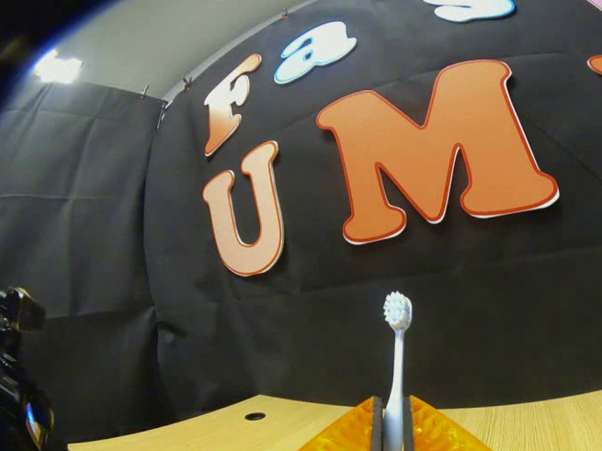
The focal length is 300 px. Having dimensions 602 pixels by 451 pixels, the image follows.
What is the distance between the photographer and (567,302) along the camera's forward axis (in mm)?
277

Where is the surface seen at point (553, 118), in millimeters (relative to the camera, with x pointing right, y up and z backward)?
(343, 210, -288)

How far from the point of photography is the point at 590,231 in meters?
0.259

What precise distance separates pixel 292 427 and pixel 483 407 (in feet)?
1.268

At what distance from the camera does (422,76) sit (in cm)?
42.3

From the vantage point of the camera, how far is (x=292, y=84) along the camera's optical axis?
2.020ft

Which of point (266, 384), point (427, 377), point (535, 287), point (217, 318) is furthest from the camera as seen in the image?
point (217, 318)

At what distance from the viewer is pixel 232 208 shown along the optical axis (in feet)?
2.413

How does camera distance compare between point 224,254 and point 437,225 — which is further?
point 224,254

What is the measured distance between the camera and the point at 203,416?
574 mm

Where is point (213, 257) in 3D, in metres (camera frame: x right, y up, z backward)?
(-0.244, -0.089, -0.783)

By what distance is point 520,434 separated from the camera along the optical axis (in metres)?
0.222

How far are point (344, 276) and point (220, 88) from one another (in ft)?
2.559

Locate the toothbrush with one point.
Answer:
(396, 366)

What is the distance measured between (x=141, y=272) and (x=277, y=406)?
2.009ft

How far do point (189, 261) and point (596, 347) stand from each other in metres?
0.969

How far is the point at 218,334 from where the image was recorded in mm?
776

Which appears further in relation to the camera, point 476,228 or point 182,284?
point 182,284
